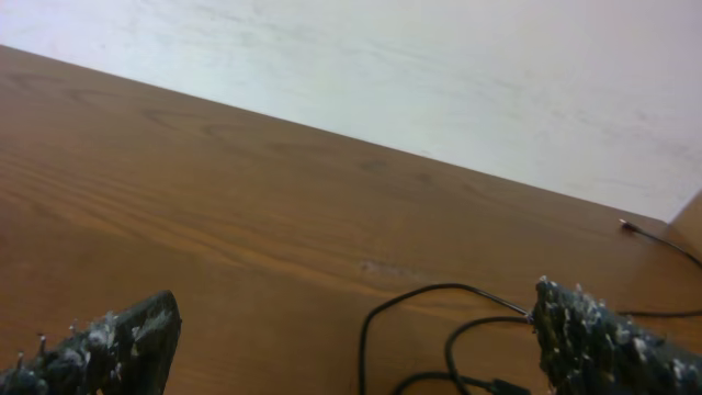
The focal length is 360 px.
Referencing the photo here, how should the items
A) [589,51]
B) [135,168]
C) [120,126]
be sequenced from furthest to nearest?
[589,51]
[120,126]
[135,168]

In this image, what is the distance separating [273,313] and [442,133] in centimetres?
43.1

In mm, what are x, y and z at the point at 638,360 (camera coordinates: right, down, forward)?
(52, 29, 62)

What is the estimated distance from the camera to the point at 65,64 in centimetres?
59.2

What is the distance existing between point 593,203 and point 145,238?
69.9 centimetres

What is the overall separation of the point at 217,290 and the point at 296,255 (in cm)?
8.3

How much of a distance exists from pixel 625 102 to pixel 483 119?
21.4cm

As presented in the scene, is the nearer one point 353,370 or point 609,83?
point 353,370

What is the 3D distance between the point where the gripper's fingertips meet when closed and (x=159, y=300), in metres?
0.047

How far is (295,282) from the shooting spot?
31.9 cm

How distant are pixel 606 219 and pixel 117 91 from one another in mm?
816

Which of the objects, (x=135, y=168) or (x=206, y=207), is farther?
(x=135, y=168)

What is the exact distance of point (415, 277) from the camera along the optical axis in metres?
0.363

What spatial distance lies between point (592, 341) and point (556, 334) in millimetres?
12

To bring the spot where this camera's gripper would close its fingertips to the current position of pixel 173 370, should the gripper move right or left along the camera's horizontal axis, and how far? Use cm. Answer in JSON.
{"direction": "left", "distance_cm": 11.4}

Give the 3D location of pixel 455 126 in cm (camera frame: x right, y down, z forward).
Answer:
(17.9, -11.5, 59.2)

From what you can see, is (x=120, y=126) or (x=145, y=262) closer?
(x=145, y=262)

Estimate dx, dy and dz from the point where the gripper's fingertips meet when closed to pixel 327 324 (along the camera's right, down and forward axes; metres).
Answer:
(-0.017, 0.070, 0.195)

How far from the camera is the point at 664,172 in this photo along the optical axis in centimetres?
59.6

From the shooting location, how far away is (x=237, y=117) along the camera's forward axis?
579mm

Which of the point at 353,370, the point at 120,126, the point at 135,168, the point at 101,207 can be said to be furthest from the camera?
the point at 120,126

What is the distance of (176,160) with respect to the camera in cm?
43.5

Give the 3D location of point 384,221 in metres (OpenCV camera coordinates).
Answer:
(0.044, 0.031, 0.434)

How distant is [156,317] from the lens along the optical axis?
0.083m

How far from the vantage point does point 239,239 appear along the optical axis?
1.142 ft

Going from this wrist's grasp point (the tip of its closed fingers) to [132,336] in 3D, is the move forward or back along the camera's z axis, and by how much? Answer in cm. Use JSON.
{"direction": "back", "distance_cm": 2.1}

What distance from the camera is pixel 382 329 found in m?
0.298
